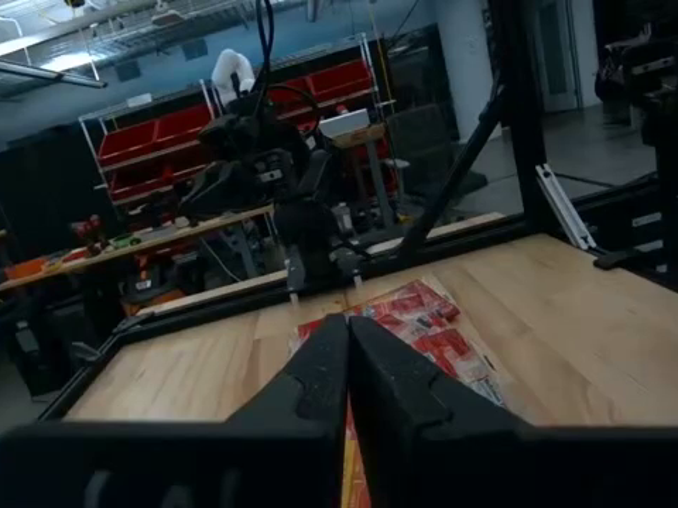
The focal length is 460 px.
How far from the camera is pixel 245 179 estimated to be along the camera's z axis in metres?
0.551

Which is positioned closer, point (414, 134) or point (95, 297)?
point (95, 297)

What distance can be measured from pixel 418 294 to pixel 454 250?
18.3 centimetres

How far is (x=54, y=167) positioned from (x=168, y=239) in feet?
6.771

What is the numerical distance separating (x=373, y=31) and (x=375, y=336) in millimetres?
5071

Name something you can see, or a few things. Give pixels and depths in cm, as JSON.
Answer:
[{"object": "bags", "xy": [413, 329], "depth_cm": 49.8}]

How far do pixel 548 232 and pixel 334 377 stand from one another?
72.6cm

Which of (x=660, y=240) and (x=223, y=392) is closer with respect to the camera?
(x=223, y=392)

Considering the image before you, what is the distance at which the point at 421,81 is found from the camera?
4694 mm

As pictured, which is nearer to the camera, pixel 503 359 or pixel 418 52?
pixel 503 359

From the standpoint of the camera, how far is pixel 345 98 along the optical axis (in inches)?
147.06

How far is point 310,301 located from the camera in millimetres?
722

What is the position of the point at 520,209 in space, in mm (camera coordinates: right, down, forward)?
(332, -82, 858)

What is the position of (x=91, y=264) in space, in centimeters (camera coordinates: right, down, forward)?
(-152.8, 6.5, 272.2)

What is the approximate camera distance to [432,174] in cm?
350.0

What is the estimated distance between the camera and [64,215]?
4.013m

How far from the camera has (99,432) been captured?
3.3 centimetres

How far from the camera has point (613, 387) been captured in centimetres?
36.8
